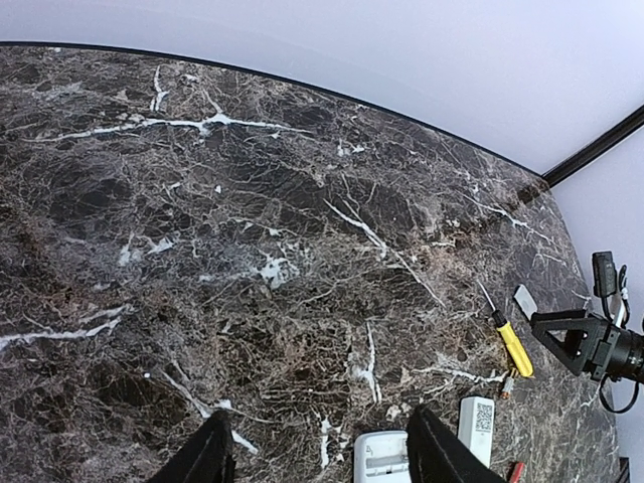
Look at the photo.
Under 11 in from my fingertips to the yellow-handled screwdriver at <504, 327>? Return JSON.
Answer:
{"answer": false}
